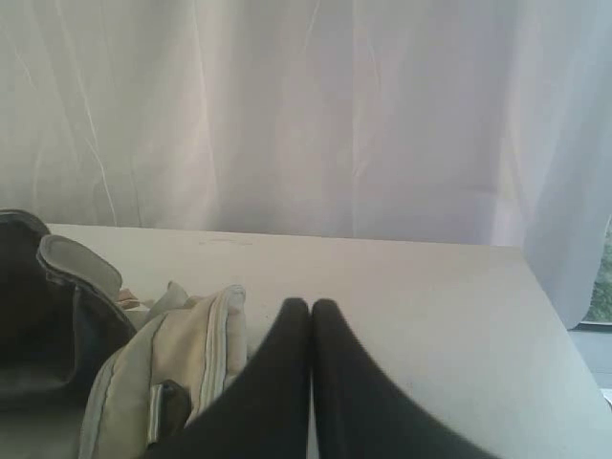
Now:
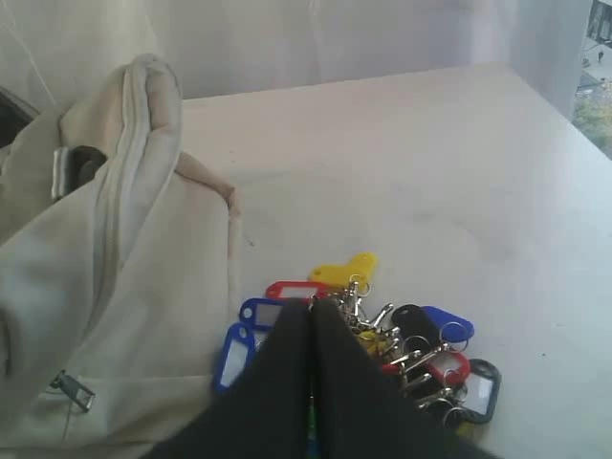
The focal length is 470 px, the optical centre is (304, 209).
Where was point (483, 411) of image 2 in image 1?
out of view
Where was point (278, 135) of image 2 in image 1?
[310, 295]
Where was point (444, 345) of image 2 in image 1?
out of view
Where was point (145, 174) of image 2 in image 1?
hidden
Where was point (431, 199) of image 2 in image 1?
[439, 406]
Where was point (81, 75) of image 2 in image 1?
[144, 192]
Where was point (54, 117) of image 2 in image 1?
[149, 334]
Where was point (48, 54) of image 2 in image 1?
[120, 171]
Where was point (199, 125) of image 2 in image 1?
[240, 267]
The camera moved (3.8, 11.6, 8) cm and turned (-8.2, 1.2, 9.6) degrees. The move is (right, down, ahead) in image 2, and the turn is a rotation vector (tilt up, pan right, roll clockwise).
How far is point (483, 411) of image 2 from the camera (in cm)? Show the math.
In image 1: out of view, so can't triangulate
Depth by eye ≈ 26.4 cm
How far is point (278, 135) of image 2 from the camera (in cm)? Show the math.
In image 1: (310, 295)
Lens distortion: small
Corrected for the turn = (310, 295) rotated by (8.2, -1.2, -9.6) degrees = (309, 226)
Parallax in y = 226 − 135 = 91 px
Pixels from centre = 226 − 209 = 17 px
Depth = (focal length × move down − pixels from centre × move ahead) / parallax = (470 × 11.6 − 17 × 8) / 91 = (5452 − 136) / 91 = 5316 / 91 = 58.4 cm
